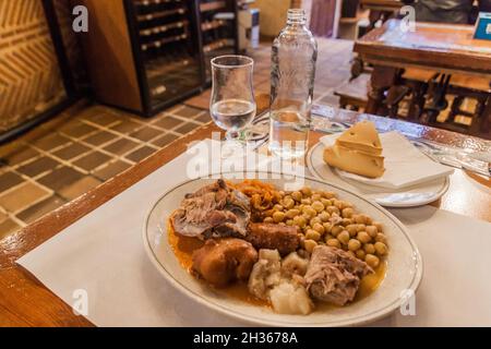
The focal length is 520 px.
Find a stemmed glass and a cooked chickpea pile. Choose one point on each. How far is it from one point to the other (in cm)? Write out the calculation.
Stemmed glass: pixel (232, 96), depth ≈ 75.2 cm
Cooked chickpea pile: pixel (330, 224), depth ≈ 59.1 cm
Gap across the image ≈ 20.6 cm
Depth gap = 75.2 - 59.1 = 16.1 cm
Total distance = sqrt(gap across the image^2 + depth gap^2) = sqrt(20.6^2 + 16.1^2) = 26.1 cm
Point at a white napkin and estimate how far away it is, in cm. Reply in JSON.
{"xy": [398, 164], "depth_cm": 71.1}
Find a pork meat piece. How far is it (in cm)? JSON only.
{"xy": [213, 213], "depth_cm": 55.6}
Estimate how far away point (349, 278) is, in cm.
50.8
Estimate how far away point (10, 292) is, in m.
0.54
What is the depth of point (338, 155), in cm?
69.6
